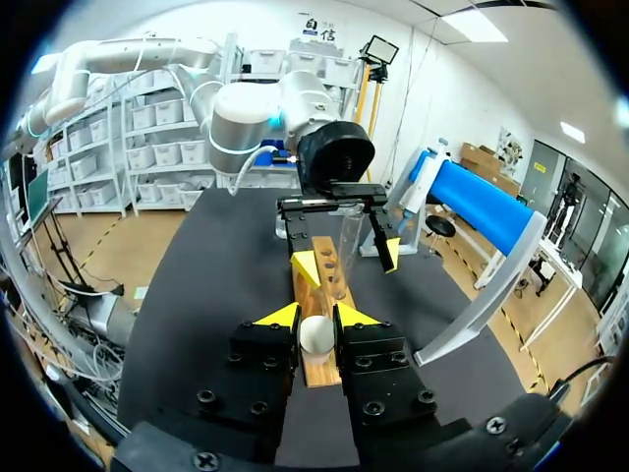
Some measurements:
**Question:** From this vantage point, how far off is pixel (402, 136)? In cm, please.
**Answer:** 236.7 centimetres

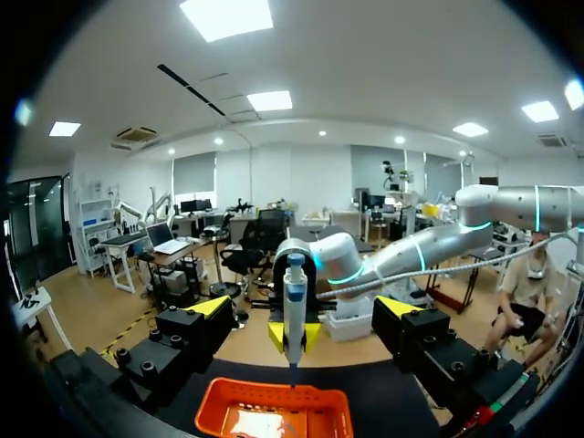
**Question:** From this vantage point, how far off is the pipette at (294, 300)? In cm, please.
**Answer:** 18.9 centimetres

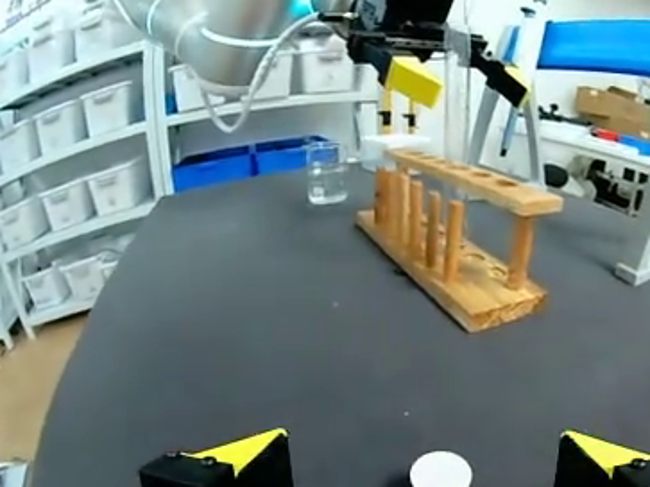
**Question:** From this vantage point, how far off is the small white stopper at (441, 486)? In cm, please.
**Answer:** 10.2 centimetres

